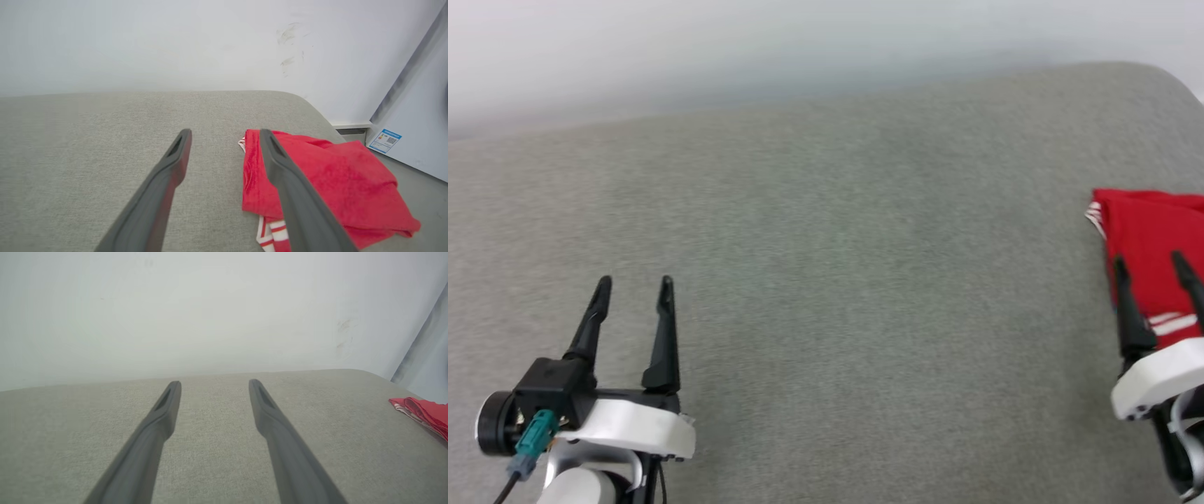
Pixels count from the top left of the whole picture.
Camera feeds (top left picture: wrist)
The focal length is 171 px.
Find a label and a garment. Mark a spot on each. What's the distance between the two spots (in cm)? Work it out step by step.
Label: at (385, 140), depth ≈ 73.2 cm
Garment: at (333, 174), depth ≈ 20.5 cm
Gap across the image ≈ 59.1 cm
Depth gap = 73.2 − 20.5 = 52.7 cm
Total distance = √(gap across the image² + depth gap²) = √(59.1² + 52.7²) = 79.2 cm
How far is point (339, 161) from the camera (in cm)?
21.4
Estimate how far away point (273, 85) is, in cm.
64.5
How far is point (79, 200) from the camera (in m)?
0.192
